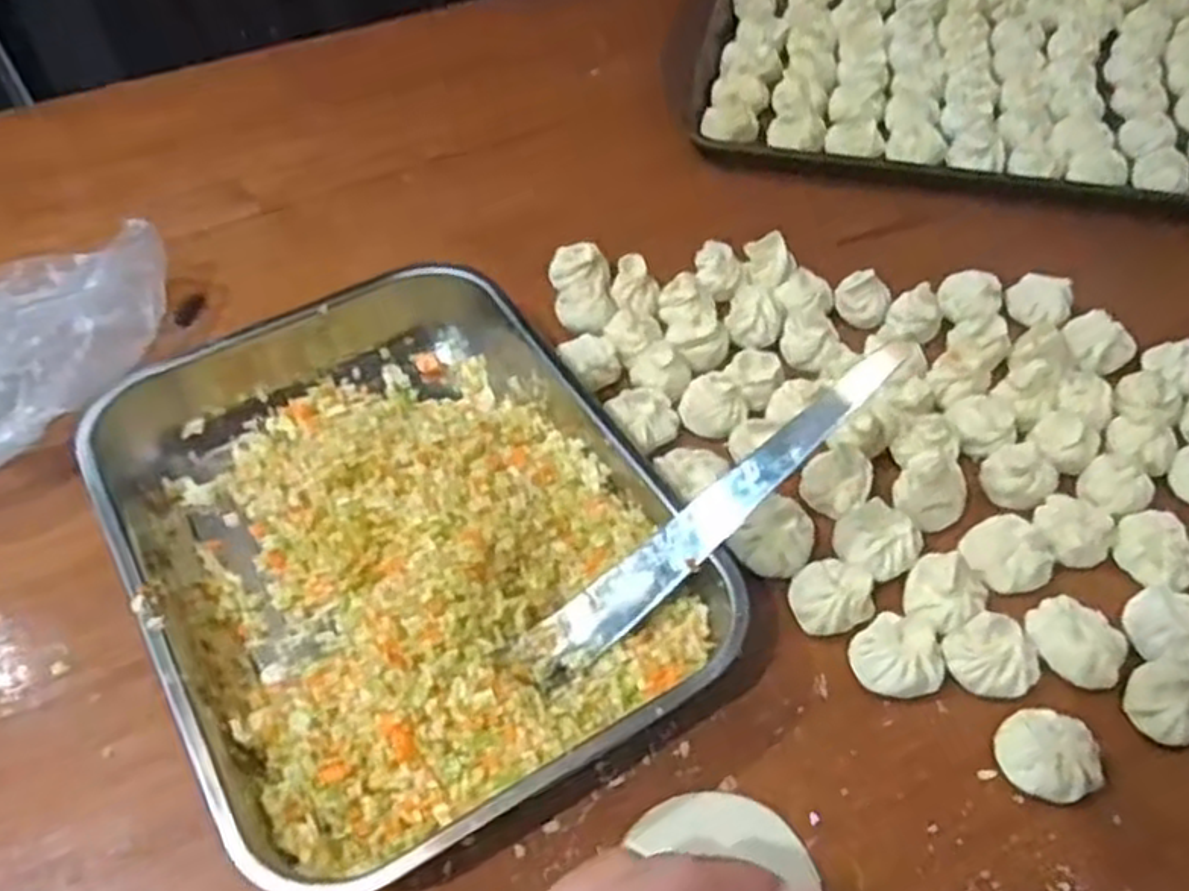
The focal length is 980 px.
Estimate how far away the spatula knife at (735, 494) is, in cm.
36.6
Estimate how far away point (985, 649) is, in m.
0.361
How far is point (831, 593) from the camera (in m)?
0.374
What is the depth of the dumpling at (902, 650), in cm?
36.8
